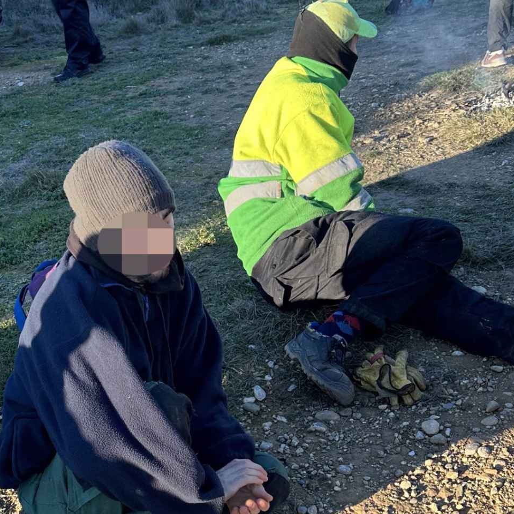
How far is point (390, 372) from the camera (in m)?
2.781
